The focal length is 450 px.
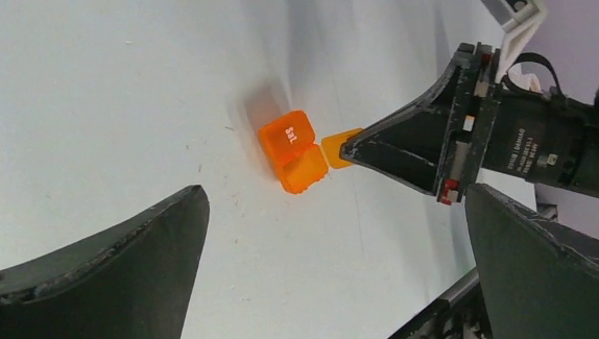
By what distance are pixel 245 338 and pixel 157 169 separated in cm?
14.6

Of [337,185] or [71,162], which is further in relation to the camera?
[337,185]

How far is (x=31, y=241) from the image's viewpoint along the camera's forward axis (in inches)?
10.23

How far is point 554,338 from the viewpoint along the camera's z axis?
0.09 metres

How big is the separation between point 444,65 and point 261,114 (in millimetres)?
285

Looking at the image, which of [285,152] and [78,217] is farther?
[285,152]

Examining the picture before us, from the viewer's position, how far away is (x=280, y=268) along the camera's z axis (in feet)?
1.22

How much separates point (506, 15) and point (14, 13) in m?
0.28

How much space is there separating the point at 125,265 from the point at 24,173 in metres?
0.20

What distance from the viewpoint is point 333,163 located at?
360 millimetres

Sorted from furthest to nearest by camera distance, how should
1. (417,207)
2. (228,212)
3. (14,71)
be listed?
(417,207) > (228,212) > (14,71)

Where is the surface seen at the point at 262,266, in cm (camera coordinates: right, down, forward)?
(-2.8, 7.5, 36.1)

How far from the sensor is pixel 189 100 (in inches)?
12.50

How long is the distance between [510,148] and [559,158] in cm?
2.9

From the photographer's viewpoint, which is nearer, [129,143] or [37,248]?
[37,248]

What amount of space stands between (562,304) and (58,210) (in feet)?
0.86

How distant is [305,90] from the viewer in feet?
1.27

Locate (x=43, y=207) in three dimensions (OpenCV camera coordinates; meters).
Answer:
(-0.141, 0.020, 0.263)

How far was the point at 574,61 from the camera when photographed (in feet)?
2.24

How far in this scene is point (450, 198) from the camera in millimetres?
295

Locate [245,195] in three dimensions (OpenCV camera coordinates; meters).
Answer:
(-0.040, 0.019, 0.350)

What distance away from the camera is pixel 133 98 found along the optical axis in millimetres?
293

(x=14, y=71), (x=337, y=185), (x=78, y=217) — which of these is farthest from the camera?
(x=337, y=185)
